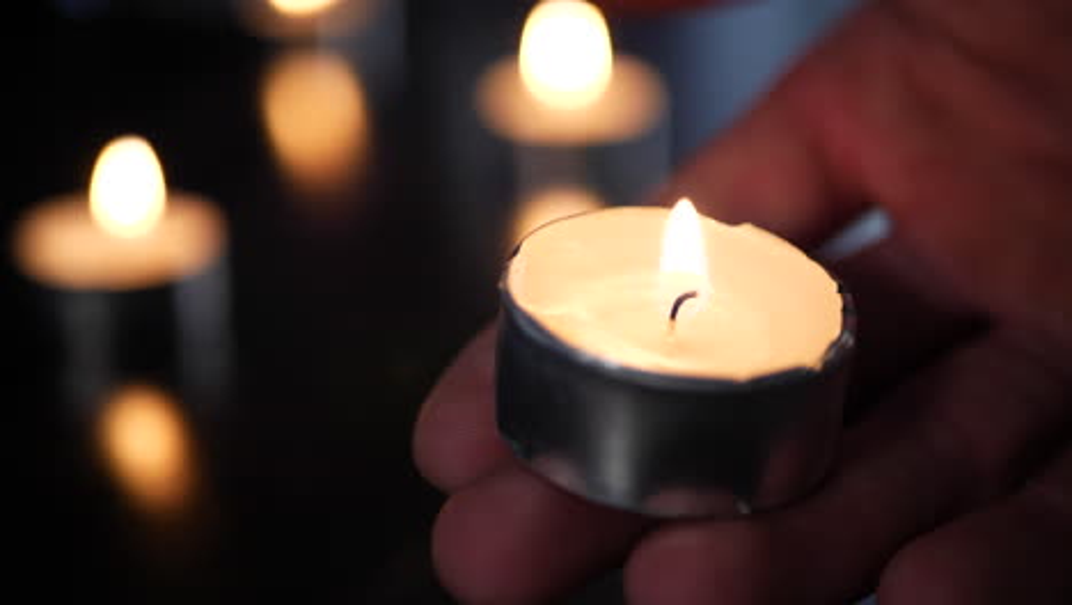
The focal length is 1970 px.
The aluminum candle cup near (663, 411): how wide? Use a full sentence.
The span of the aluminum candle cup near (663, 411) from edge to edge is 37 mm.
Quick check: width of the tealight candle near (672, 363)? Use a full sentence.
The breadth of the tealight candle near (672, 363) is about 38 mm.
80 mm wide hole, the blurred candle in background near (129, 276) pass or not
(Y/N)
Y
Estimate the distance between the camera and the blurred candle in background near (129, 276). Use a full sentence.
Measured from the camera, the blurred candle in background near (129, 276) is 319 mm away.
